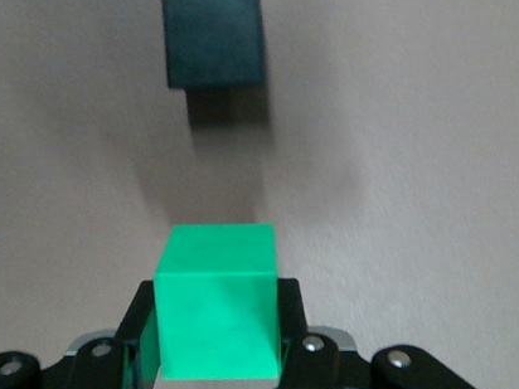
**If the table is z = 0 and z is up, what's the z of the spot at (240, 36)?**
Its height is 1.6 in.

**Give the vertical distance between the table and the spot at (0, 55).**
Its height is 0.0 in.

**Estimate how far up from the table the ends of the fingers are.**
The tips are 1.8 in up.

